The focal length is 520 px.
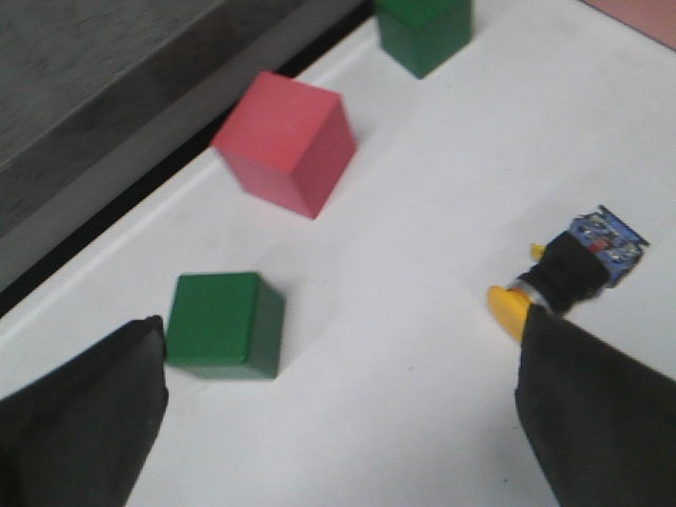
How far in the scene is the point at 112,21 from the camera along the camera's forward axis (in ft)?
1.072

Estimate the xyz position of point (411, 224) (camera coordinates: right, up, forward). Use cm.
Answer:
(4.6, 0.5, 32.7)

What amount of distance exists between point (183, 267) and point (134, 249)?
43 mm

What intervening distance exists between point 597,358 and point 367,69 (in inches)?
13.04

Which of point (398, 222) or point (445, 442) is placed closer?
point (445, 442)

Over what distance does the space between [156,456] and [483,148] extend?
272 mm

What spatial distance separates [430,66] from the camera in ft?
1.203

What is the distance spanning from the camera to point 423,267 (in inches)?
12.34

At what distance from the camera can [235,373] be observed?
288mm

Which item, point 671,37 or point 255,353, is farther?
point 671,37

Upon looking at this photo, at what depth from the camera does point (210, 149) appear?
387mm

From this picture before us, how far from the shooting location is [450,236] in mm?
318

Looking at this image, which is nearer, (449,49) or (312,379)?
(312,379)

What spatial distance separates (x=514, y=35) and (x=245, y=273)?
9.99 inches

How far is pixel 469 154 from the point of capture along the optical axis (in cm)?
33.8

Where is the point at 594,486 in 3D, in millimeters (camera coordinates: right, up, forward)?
(42, -42, 87)

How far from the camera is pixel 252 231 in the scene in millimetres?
349

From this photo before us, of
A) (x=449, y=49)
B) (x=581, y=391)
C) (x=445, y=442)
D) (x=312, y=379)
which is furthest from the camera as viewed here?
(x=449, y=49)

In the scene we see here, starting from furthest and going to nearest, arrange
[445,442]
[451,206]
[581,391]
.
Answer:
[451,206] > [445,442] > [581,391]

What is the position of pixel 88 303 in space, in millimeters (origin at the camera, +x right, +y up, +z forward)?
(-169, -48, 354)

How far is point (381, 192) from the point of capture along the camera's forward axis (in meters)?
0.341

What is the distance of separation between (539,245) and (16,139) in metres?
0.301

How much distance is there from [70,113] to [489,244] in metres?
0.253
